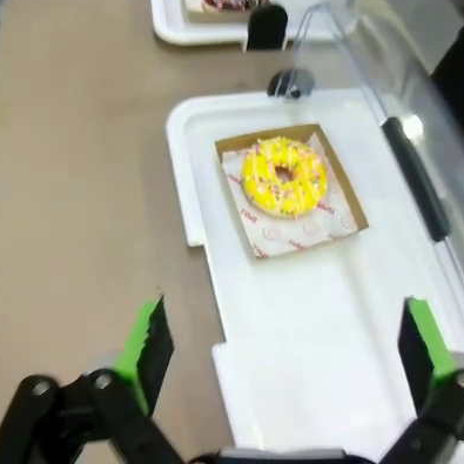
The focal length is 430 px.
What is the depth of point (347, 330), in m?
0.406
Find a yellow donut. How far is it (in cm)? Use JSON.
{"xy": [283, 175], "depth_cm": 46.7}
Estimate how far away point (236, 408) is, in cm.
33.6
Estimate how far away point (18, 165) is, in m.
0.430
